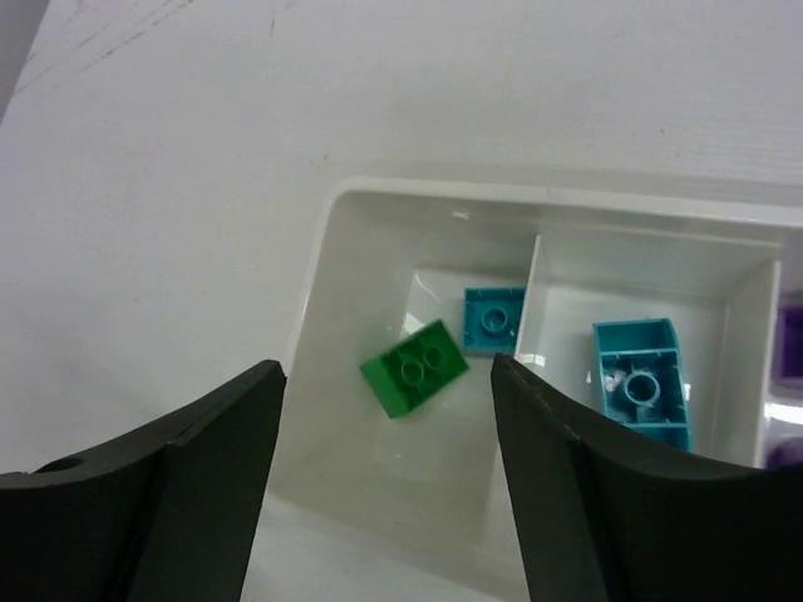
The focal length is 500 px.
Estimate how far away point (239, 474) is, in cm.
11.1
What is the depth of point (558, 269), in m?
0.244
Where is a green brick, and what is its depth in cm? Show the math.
Location: (408, 373)
Edges: (400, 343), (431, 395)
Apparent span = sqrt((431 - 400)^2 + (395 - 343)^2) = 61 px
Actual span ≈ 3.2 cm
Depth = focal length * actual span / apparent span = 500 * 3.2 / 61 = 26.2 cm
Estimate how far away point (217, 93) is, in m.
0.389
